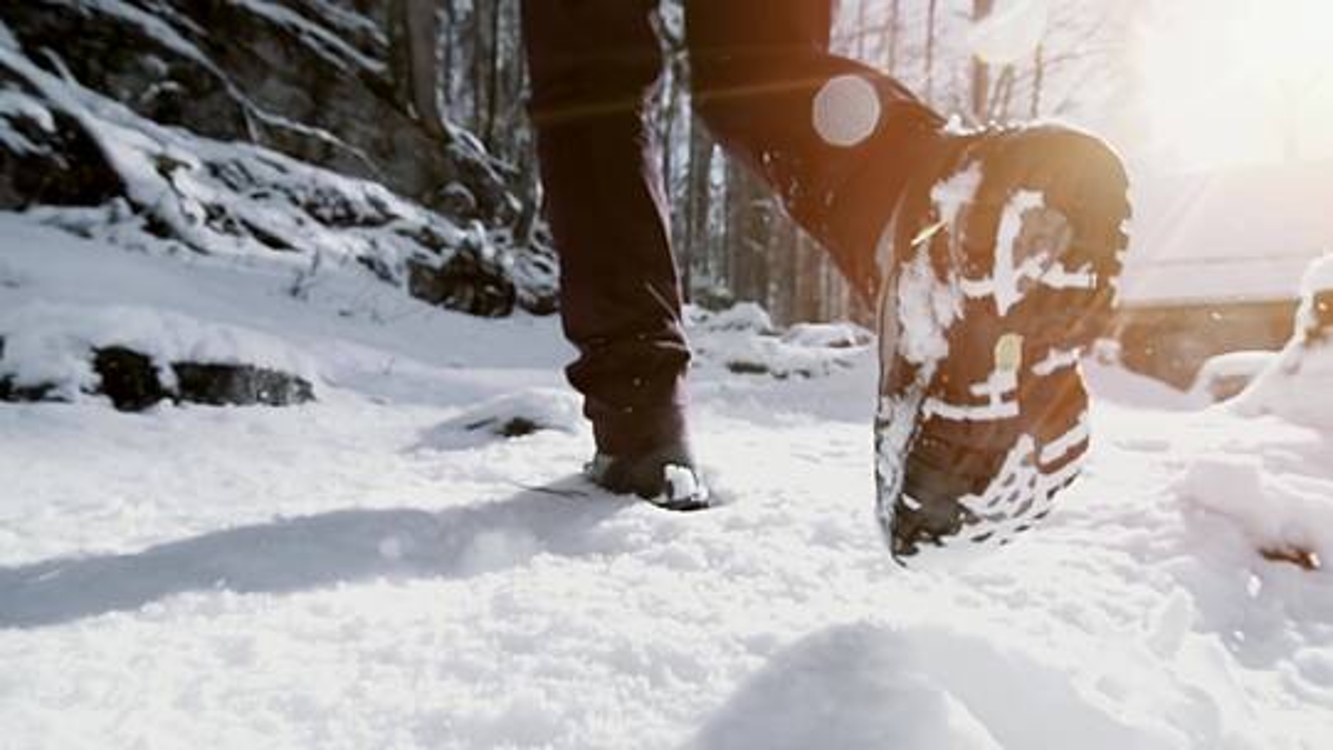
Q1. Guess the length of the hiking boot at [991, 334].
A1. ~0.280 m

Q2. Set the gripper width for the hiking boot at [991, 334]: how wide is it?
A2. ~0.129 m

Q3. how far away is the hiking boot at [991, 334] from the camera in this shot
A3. ~0.793 m

